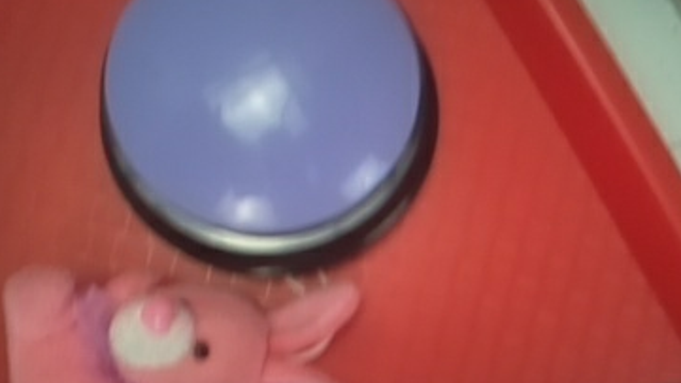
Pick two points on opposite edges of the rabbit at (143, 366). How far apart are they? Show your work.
Physical span ≈ 7.2 cm
Endpoints: (10, 359), (327, 376)
Span in pixels = √((327 − 10)² + (376 − 359)²) = 317 px
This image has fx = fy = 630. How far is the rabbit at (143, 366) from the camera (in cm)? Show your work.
Distance from the camera = focal length × physical span ÷ span in pixels = 630 × 7.2 ÷ 317 = 14.3 cm
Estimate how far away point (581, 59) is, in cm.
16.5
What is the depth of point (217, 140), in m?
0.133
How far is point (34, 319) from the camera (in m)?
0.134
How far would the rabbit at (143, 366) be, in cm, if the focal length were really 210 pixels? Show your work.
Distance from the camera = focal length × physical span ÷ span in pixels = 210 × 7.2 ÷ 317 = 4.8 cm
